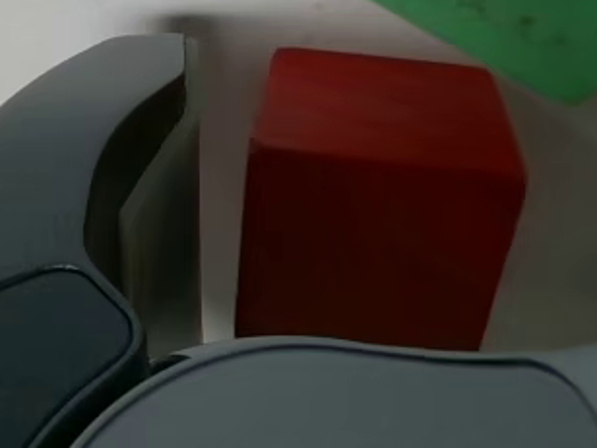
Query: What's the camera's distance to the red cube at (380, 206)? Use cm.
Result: about 11.0 cm
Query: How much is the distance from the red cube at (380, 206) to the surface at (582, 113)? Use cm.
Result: about 5.0 cm
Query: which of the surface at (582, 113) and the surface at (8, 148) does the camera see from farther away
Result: the surface at (582, 113)
